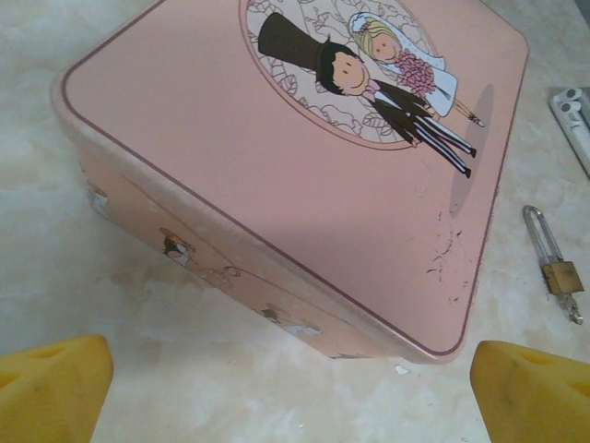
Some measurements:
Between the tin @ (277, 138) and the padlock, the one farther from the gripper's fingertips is the padlock.
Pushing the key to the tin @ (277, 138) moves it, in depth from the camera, closer
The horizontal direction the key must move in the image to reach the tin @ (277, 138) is left.
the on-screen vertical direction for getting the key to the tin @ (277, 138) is up
